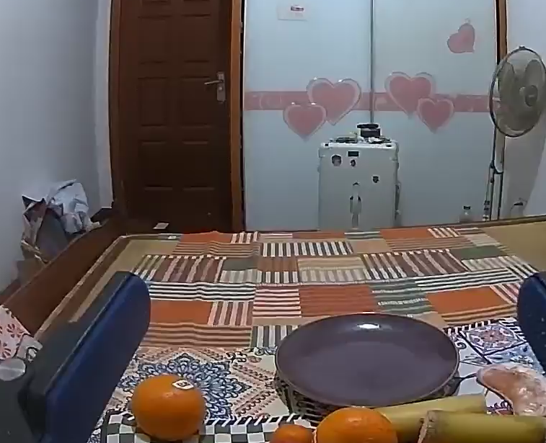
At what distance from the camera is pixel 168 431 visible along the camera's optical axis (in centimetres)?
35.1

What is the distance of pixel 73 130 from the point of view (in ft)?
8.09

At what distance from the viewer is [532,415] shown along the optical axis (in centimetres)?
30.6

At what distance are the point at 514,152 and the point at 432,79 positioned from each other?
0.61m

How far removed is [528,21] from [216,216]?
228.7 centimetres

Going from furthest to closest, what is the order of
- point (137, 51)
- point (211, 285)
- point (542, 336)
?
1. point (137, 51)
2. point (211, 285)
3. point (542, 336)

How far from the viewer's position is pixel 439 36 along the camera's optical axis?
7.098ft

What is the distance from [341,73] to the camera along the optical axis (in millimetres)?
2233

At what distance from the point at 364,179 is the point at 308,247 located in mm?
680

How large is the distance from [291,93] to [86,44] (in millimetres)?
1422

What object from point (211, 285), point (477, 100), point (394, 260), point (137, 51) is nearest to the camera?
point (211, 285)

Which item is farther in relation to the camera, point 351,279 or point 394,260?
point 394,260

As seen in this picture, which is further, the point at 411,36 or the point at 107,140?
the point at 107,140

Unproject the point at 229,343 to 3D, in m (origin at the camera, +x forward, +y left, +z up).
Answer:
(0.887, 0.092, -0.252)

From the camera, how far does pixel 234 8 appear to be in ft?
6.88

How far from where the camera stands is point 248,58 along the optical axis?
2.22 m

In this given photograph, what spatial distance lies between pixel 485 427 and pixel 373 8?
2.28 meters

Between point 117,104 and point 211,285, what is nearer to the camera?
point 211,285

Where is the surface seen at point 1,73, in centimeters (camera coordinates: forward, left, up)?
(158.8, 120.8, 57.5)

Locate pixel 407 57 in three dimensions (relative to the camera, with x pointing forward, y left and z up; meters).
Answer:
(2.198, -0.718, 0.881)

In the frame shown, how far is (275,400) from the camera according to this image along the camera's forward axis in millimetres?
433

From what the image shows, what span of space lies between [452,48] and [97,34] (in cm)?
231.5

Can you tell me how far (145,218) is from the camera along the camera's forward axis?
3.02 m
